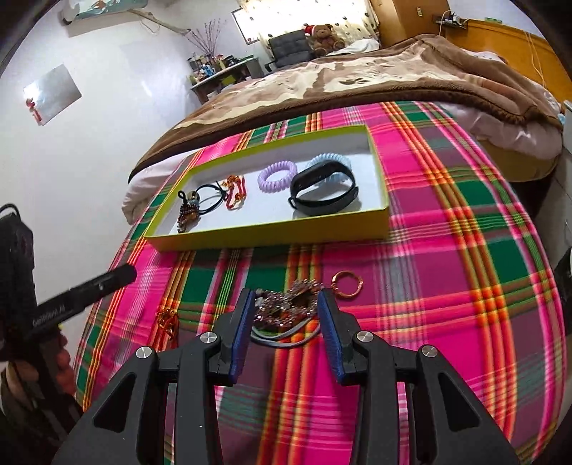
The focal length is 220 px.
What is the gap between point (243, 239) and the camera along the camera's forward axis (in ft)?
0.65

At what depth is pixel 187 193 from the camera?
321 mm

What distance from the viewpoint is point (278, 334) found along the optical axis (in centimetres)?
14.6

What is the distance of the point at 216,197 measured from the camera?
29.1cm

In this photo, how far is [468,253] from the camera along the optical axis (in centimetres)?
12.6

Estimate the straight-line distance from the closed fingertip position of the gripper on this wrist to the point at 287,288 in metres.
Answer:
0.04

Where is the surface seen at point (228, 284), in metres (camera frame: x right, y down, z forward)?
(-0.051, 0.040, 0.192)

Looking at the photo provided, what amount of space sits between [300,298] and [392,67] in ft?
4.05

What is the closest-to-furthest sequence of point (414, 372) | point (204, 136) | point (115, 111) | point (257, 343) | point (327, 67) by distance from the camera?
point (414, 372)
point (257, 343)
point (204, 136)
point (327, 67)
point (115, 111)

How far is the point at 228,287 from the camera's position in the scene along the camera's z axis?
0.19 m

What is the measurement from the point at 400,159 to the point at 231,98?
112.5 centimetres

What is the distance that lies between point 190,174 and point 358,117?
292 millimetres

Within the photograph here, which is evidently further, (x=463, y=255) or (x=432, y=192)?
(x=432, y=192)

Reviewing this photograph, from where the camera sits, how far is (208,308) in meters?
0.18

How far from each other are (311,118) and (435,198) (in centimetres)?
28.1

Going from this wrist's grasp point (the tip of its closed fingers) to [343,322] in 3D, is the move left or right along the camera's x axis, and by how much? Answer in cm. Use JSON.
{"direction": "right", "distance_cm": 2.4}

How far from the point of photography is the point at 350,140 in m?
0.24

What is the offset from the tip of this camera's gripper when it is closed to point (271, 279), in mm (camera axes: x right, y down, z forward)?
(-12, -4, 50)

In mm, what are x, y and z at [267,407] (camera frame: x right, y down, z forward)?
(-11, 109, 114)

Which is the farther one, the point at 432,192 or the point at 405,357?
the point at 432,192

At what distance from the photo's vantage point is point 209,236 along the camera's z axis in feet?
0.67

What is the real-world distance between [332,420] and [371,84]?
3.007 feet

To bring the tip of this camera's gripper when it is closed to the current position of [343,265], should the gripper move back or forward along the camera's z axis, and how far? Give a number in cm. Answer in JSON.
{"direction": "forward", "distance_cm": 3.4}

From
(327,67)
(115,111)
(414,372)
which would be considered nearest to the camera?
(414,372)

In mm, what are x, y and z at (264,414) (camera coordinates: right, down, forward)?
(-13, 114, 111)

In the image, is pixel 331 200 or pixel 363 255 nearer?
pixel 363 255

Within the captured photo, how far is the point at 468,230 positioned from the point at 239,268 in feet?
0.68
